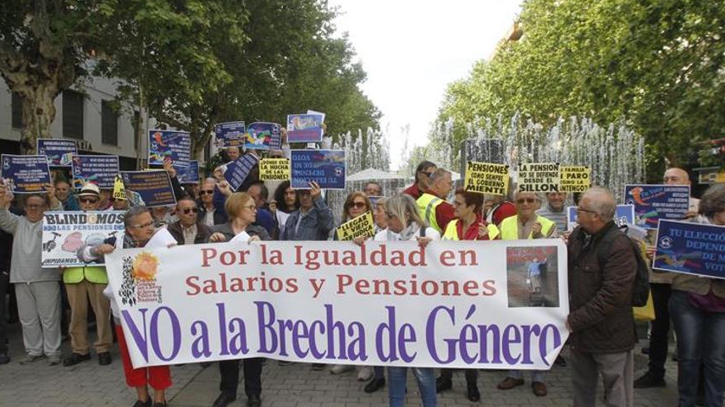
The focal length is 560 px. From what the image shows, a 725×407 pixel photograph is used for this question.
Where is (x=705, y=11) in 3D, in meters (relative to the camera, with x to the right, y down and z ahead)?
(5.24, -2.93, 8.57)

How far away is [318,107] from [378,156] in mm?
11025

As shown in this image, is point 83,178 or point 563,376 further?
point 83,178

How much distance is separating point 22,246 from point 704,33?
33.0ft

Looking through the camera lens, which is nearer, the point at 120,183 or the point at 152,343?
the point at 152,343

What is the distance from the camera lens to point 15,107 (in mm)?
19346

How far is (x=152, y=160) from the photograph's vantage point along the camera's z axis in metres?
8.23

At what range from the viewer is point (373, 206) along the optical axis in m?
6.73

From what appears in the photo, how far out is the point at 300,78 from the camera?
21.6 m

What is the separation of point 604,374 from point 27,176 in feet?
21.5

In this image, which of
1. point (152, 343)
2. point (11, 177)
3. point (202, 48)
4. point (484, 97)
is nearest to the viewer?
point (152, 343)

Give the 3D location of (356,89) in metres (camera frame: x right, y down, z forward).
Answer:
(-0.41, -8.54, 41.98)

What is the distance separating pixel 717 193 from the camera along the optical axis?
170 inches

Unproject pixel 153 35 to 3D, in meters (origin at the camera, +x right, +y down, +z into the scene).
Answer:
(-4.18, -3.36, 11.27)

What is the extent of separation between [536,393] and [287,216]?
11.3ft

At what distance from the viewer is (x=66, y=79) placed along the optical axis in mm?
12178

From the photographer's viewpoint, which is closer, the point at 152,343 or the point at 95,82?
the point at 152,343

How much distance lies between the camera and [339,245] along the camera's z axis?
15.3 feet

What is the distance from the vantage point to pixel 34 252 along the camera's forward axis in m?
6.31

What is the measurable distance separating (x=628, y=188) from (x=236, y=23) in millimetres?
10370

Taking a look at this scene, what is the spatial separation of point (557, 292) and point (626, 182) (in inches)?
600

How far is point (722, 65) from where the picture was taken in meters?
8.28

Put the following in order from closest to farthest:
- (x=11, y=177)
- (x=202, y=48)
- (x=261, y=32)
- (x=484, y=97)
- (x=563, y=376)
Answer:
1. (x=563, y=376)
2. (x=11, y=177)
3. (x=202, y=48)
4. (x=261, y=32)
5. (x=484, y=97)
